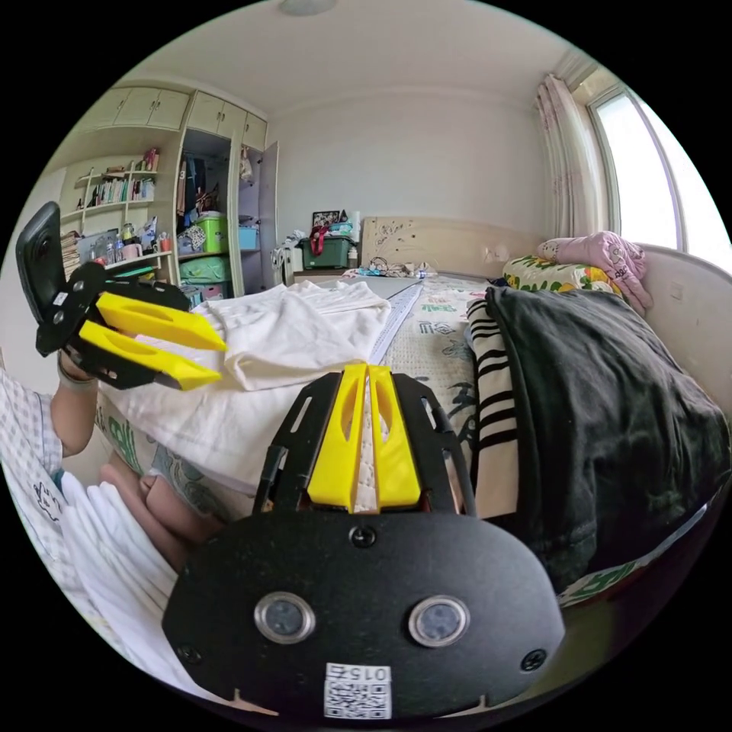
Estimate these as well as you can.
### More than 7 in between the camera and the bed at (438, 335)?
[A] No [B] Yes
[B]

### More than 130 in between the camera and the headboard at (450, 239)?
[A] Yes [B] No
[B]

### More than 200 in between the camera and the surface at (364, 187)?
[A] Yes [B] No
[B]

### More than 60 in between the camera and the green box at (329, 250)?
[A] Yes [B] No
[A]

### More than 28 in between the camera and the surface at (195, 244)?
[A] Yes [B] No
[A]

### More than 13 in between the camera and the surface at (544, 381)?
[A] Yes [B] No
[B]

